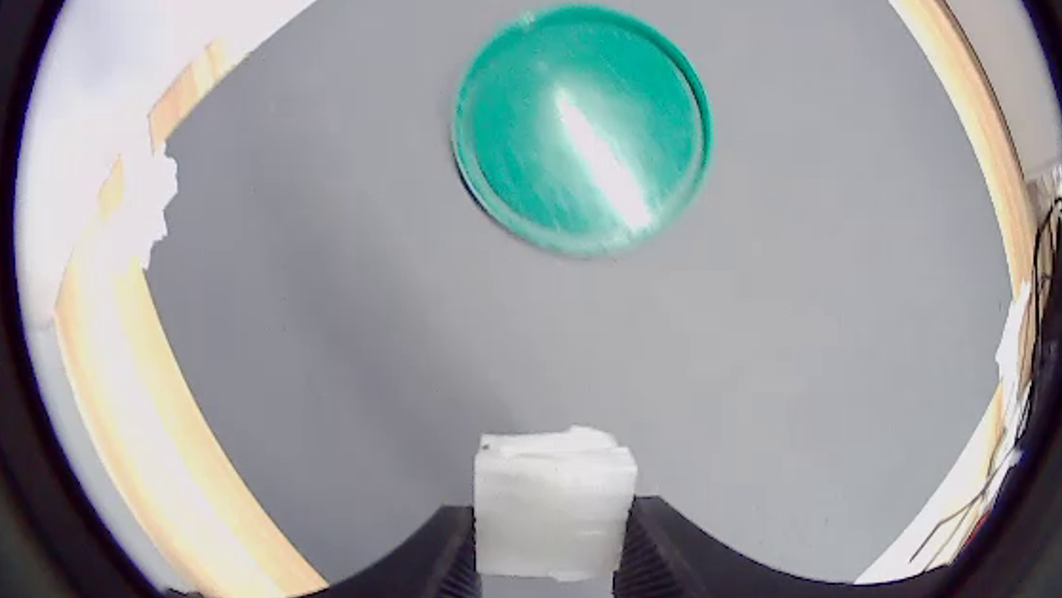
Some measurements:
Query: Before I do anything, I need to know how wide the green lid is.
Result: ~86 millimetres
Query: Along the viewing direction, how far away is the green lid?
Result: ~177 millimetres
